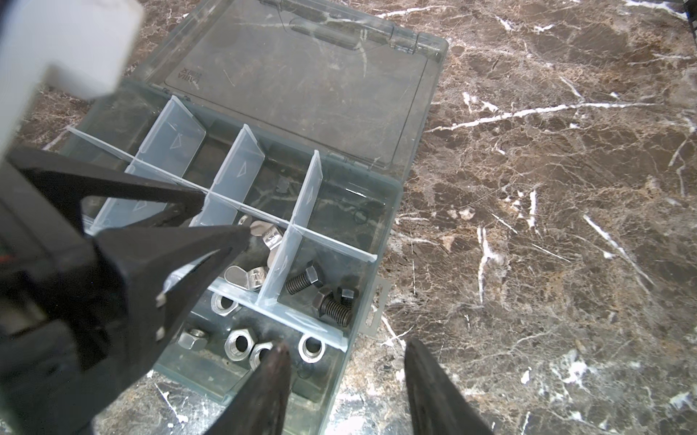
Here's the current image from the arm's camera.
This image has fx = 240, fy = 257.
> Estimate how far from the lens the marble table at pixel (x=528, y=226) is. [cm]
That's 25.5 centimeters.
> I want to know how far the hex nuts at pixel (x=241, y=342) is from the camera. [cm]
Its depth is about 22.0 centimeters.
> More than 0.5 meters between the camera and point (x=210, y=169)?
no
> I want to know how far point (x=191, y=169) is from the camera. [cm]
Estimated at 26.4 centimeters.
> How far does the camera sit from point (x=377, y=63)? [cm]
30.3 centimeters or so.
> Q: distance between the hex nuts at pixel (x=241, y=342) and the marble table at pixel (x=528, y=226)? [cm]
Straight line: 30.2 centimeters.
